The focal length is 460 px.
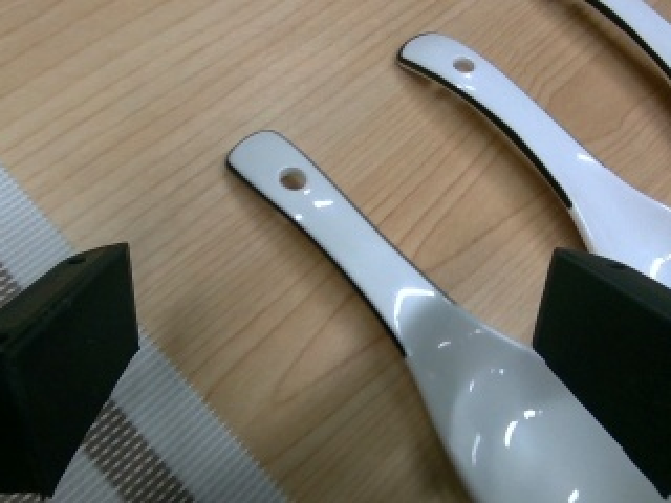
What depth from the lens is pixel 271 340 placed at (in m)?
0.115

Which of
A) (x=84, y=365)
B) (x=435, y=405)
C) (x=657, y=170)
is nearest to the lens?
(x=84, y=365)

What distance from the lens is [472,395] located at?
0.367 ft

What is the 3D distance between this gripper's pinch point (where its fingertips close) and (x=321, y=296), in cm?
0.9

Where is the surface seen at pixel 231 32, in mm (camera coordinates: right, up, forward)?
(-32, 68, 138)

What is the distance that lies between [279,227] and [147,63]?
6.3cm

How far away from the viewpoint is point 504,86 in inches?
5.49

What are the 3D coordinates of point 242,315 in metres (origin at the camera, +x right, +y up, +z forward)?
(-0.024, -0.016, 0.115)

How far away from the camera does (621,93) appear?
0.165 metres

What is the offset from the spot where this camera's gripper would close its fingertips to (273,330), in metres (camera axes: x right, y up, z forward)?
(-0.015, -0.013, 0.002)

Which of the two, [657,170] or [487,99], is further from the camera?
[657,170]

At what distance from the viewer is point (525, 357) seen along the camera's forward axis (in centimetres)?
11.7

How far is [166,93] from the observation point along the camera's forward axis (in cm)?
12.8

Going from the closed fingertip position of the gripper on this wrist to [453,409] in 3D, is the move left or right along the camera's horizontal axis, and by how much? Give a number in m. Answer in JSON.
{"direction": "right", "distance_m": 0.029}

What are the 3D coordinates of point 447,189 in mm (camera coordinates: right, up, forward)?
(33, 18, 139)

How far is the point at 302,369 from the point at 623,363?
67 mm

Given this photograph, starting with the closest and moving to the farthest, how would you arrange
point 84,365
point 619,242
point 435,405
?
point 84,365 < point 435,405 < point 619,242

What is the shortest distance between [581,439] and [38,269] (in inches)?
5.18

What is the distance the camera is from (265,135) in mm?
126

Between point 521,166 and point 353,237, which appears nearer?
point 353,237

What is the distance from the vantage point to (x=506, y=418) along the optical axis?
113 mm

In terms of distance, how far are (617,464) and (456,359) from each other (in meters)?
0.038

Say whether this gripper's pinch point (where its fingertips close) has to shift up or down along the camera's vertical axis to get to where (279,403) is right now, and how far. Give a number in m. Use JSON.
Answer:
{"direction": "down", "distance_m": 0.030}

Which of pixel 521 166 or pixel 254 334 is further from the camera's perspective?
pixel 521 166

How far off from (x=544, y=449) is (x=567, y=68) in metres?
0.126

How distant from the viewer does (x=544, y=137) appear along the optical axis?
0.445 ft

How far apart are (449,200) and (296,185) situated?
4.7 centimetres
